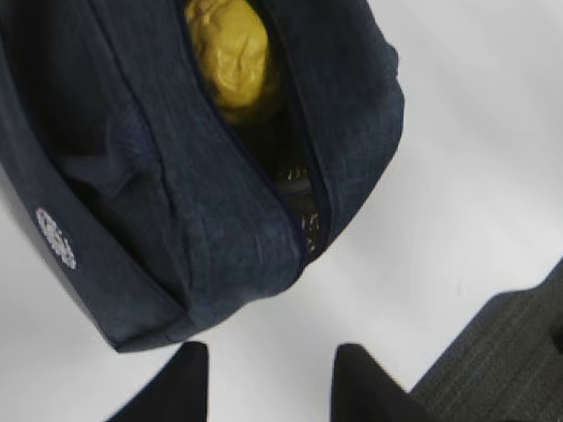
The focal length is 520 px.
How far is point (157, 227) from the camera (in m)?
0.170
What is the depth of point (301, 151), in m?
0.229
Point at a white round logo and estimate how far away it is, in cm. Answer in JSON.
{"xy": [51, 231], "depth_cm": 25.5}
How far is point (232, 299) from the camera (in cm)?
19.0
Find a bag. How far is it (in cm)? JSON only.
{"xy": [178, 215], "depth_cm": 16.4}
